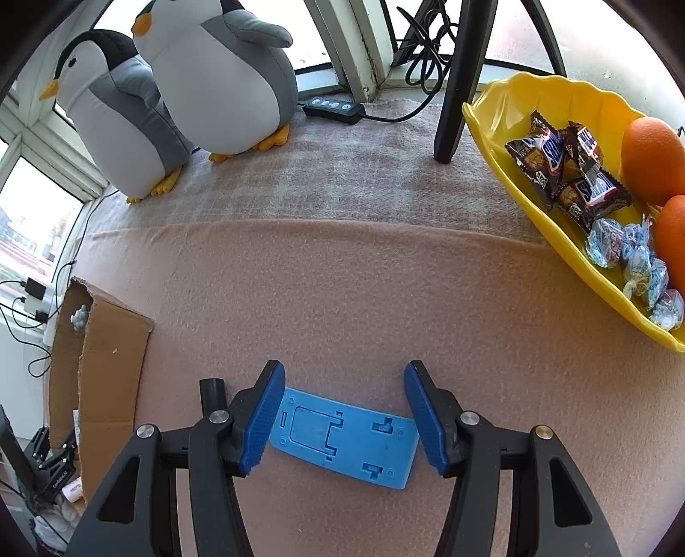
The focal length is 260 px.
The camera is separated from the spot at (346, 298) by 15cm.
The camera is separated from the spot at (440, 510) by 10cm.
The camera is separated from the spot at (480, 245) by 13cm.
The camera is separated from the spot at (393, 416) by 11cm.
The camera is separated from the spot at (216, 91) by 15cm.
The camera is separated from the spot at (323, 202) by 17cm.
